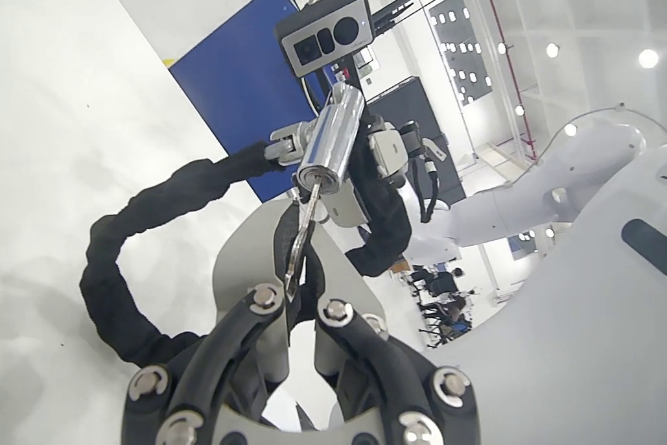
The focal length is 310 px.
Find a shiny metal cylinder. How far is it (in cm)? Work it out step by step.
Pixel: (325, 160)
Edges: (312, 131), (352, 146)
Apparent span = √((352 - 312)² + (146 - 131)²) = 43 px
Physical span ≈ 1.8 cm
Distance from the camera = focal length · physical span / apparent span = 310 · 1.8 / 43 = 13.0 cm
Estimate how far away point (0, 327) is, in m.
0.182
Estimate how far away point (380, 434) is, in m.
0.061
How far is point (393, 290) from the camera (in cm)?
492.3
